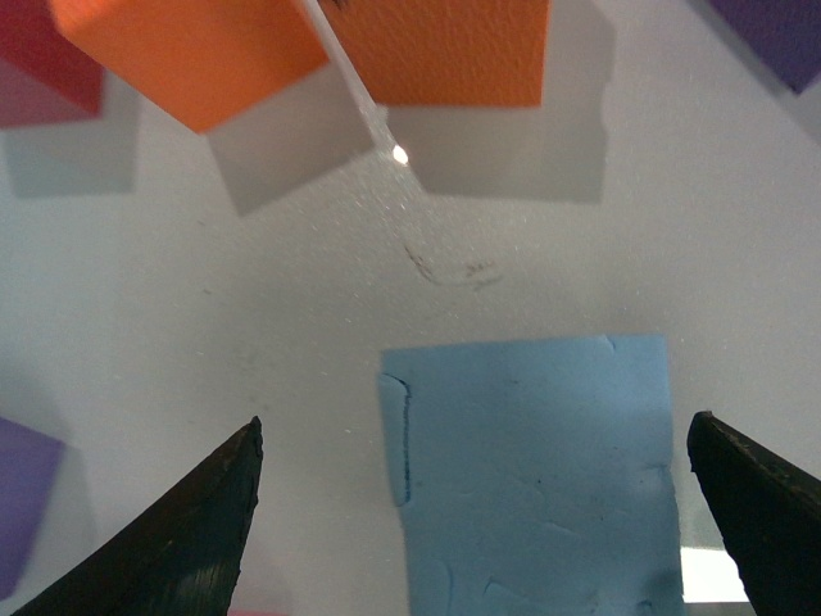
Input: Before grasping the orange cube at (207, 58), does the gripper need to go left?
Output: Yes.
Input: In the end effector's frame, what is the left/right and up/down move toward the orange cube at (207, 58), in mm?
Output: Left 76 millimeters, up 59 millimeters.
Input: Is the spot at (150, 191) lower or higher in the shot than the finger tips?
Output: Higher.
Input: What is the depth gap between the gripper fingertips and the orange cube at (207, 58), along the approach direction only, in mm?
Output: 112 millimeters.
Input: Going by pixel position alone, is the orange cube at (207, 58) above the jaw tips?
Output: Yes.
